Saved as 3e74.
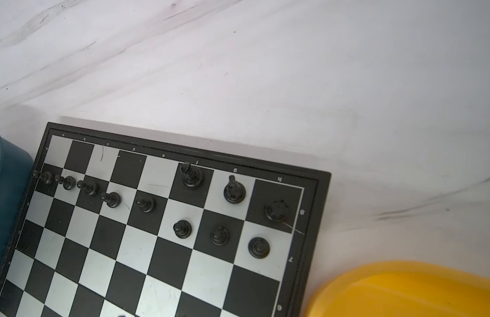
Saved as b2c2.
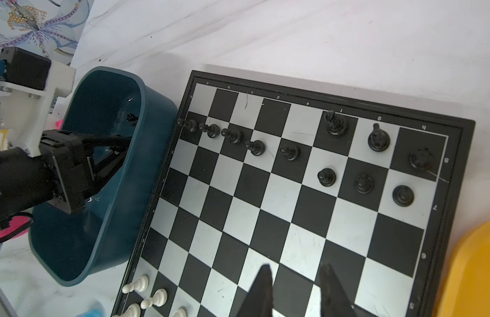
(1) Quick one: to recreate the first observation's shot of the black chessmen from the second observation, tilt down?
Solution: no
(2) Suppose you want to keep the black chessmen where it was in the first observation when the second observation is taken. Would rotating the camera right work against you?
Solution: no
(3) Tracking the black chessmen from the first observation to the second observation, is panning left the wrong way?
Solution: yes
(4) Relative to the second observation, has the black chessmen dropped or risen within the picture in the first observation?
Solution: dropped
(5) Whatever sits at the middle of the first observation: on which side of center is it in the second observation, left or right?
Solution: right
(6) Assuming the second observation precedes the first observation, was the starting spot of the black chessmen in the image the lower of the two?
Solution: no
